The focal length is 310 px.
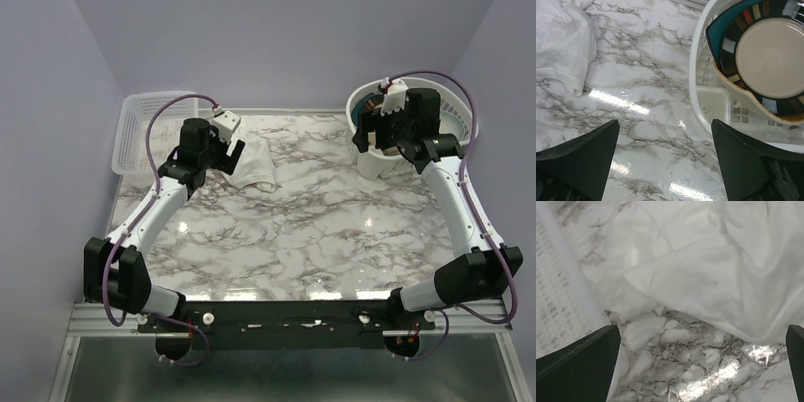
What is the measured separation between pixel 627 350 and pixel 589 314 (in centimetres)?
10.6

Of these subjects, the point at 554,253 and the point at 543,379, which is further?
the point at 554,253

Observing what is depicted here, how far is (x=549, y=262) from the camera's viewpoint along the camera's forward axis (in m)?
0.451

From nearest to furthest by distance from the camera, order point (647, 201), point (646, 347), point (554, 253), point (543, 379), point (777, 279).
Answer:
1. point (543, 379)
2. point (777, 279)
3. point (647, 201)
4. point (646, 347)
5. point (554, 253)

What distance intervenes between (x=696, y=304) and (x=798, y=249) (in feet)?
0.379

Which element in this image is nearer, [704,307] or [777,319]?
[777,319]

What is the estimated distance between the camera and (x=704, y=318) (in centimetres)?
32.4

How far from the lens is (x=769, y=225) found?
0.291 metres

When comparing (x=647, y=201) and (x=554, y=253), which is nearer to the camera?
(x=647, y=201)

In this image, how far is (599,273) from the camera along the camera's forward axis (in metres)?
0.399

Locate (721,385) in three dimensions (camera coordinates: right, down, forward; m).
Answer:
(0.058, 0.094, 0.341)

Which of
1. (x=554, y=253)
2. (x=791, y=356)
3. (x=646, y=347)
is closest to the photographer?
(x=791, y=356)

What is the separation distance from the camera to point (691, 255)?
312 mm

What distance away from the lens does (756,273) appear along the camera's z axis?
0.281 m

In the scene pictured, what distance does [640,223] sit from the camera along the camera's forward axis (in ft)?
1.211

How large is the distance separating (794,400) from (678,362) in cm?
13.5

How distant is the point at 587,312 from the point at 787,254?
0.193 m

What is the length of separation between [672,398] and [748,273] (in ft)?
0.566

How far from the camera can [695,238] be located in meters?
0.320

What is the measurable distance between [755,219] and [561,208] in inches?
11.94

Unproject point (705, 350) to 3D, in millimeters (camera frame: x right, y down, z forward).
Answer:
(42, 56, 354)

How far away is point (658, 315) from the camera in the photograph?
38.3cm

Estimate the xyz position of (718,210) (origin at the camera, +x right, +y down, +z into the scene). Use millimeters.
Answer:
(50, -94, 311)
